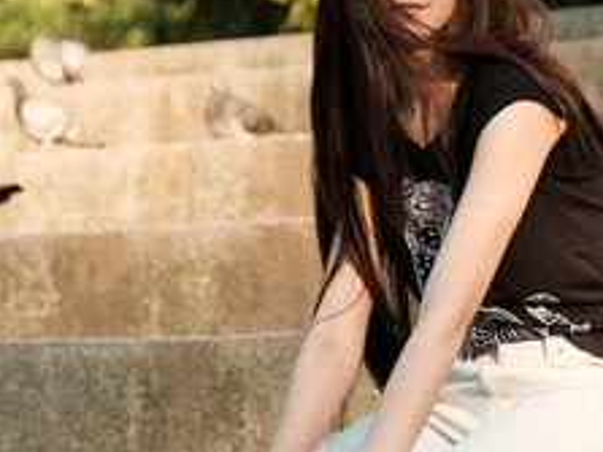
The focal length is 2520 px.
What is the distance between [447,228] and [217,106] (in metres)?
4.06

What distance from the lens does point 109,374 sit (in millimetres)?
5408

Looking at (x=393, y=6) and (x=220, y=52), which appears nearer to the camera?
(x=393, y=6)

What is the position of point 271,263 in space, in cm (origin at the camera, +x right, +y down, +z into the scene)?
(-7, 9, 614)

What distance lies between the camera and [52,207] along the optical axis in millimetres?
7812

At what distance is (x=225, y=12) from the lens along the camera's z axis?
60.8 feet

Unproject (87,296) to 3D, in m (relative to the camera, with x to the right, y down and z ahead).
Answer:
(-0.55, 0.18, 6.50)

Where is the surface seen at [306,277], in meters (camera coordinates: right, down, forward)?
(0.01, 0.12, 6.07)

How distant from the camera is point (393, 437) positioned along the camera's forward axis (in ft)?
12.6

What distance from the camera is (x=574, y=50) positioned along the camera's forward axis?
26.7 ft

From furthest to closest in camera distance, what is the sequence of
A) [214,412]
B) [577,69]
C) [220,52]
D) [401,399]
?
[220,52] > [577,69] > [214,412] > [401,399]

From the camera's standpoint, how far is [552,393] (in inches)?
154

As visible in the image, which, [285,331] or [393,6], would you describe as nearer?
[393,6]

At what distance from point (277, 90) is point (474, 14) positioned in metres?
4.64

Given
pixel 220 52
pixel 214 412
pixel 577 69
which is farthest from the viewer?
pixel 220 52

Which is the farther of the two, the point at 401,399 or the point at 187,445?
the point at 187,445

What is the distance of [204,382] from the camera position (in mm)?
5261

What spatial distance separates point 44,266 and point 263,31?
1187 centimetres

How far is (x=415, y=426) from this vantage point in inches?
151

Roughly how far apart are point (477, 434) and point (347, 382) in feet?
1.16

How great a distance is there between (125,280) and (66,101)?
3.06 meters

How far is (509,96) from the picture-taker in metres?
3.98

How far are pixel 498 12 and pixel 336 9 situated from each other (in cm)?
27
